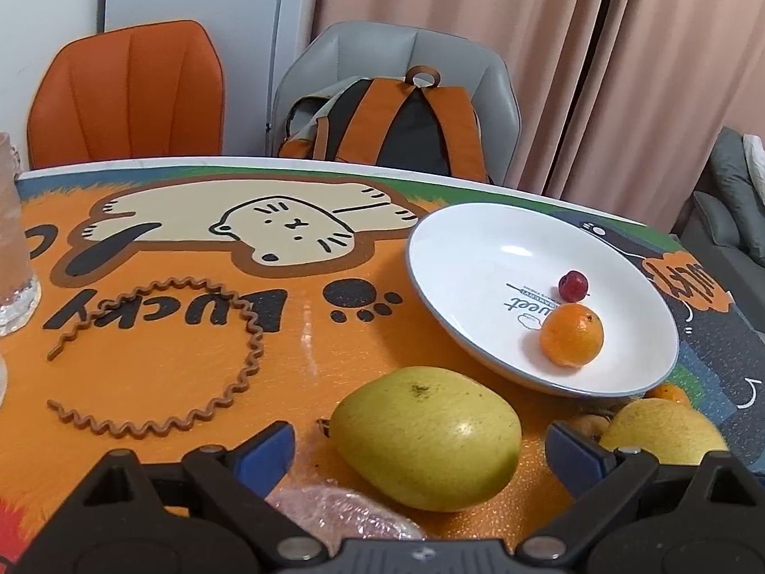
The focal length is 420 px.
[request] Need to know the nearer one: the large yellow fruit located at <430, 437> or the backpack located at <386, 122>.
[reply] I'd say the large yellow fruit.
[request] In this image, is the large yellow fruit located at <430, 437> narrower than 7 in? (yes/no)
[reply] Yes.
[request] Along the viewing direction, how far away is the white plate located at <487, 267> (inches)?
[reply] Roughly 12.8 in from the viewpoint.
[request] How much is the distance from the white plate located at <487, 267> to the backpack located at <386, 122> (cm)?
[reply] Roughly 45.1 cm in a straight line.
